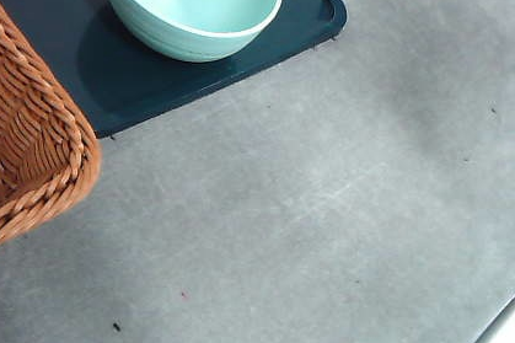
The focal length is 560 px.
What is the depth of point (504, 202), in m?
0.47
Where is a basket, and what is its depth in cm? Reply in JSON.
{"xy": [19, 161], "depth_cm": 30.3}
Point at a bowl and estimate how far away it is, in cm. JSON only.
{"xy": [196, 7], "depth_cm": 41.6}
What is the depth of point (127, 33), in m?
0.39
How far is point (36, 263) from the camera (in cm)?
30.9
